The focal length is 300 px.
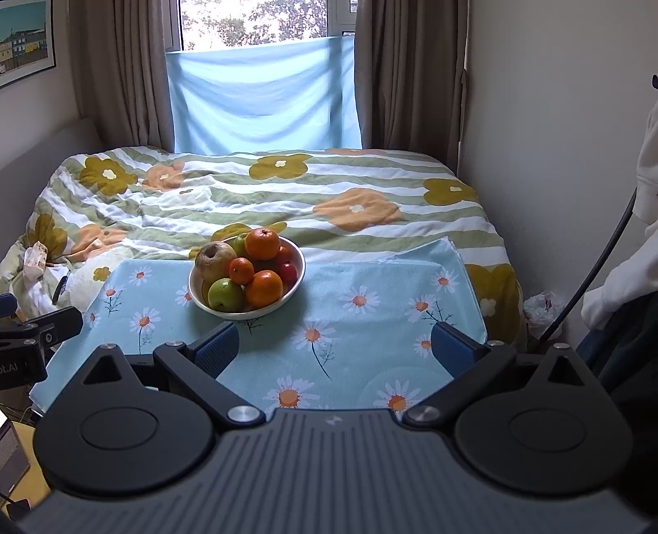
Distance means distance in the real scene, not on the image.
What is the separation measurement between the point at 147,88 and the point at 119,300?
4.807 feet

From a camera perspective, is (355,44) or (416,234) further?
(355,44)

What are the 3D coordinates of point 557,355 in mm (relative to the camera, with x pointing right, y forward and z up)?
(68, 70, -31)

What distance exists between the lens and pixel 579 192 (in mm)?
643

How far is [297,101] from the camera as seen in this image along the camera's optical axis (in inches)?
61.99

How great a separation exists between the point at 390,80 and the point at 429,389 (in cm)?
146.5

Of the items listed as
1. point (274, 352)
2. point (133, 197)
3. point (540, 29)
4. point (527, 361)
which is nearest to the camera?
point (527, 361)

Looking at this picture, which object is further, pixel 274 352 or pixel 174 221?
pixel 174 221

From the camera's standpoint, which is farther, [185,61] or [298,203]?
[185,61]

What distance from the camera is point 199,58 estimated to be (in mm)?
1366

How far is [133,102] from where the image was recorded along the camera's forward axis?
1.325 metres

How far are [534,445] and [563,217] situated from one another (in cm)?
96.7

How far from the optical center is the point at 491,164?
3.807 feet

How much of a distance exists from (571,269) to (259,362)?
2.843 feet

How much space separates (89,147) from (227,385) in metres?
1.793

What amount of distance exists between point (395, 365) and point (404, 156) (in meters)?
1.237

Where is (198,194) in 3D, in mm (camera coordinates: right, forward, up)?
(-543, 1145, 233)

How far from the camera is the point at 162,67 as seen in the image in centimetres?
129.6

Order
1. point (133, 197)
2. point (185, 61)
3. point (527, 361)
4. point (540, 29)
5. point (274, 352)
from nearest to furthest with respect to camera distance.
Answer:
point (527, 361), point (274, 352), point (540, 29), point (133, 197), point (185, 61)

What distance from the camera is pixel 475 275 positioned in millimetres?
734

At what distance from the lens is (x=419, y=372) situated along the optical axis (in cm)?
37.4

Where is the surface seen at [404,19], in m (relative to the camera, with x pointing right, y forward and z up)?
(0.347, 1.122, 1.117)

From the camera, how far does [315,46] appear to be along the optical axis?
1379mm
